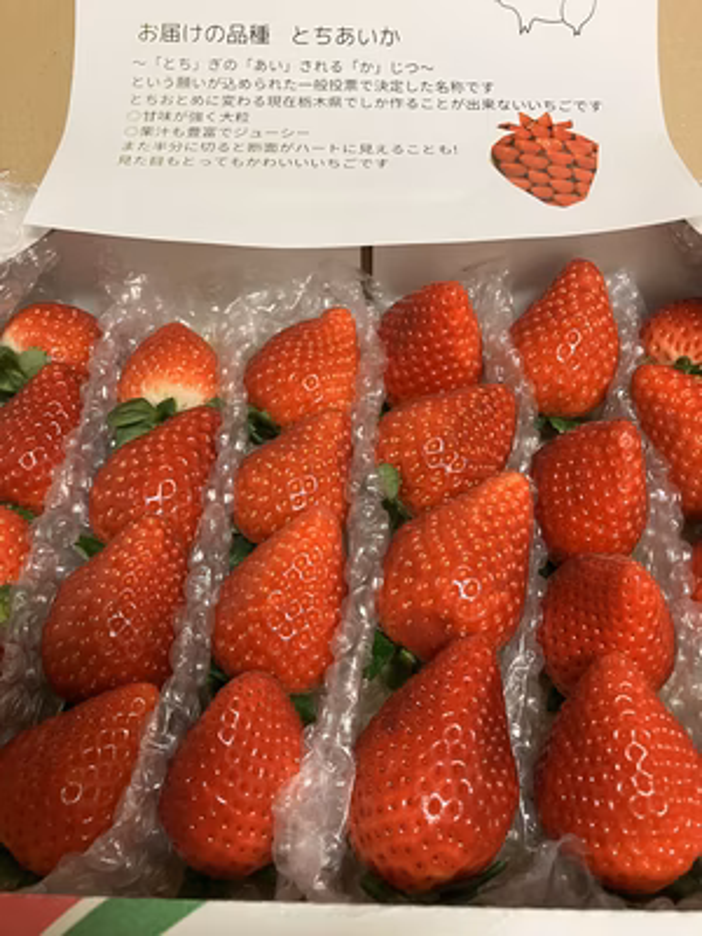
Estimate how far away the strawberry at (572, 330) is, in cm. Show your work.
Edges: (573, 261), (573, 418)
Real span ≈ 5.6 cm
Apparent span = 418 − 261 = 157 px
Focal length ≈ 760 px
Depth = focal length × real span ÷ apparent span = 760 × 5.6 ÷ 157 = 27.1 cm
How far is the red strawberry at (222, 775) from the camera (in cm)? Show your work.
Edges: (263, 673), (203, 873)
Real span ≈ 5.6 cm
Apparent span = √((263 − 203)² + (873 − 673)²) = 209 px
Depth = focal length × real span ÷ apparent span = 760 × 5.6 ÷ 209 = 20.4 cm
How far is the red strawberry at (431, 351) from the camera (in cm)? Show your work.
Edges: (432, 282), (431, 395)
Real span ≈ 4.1 cm
Apparent span = √((432 − 431)² + (395 − 282)²) = 113 px
Depth = focal length × real span ÷ apparent span = 760 × 4.1 ÷ 113 = 27.6 cm
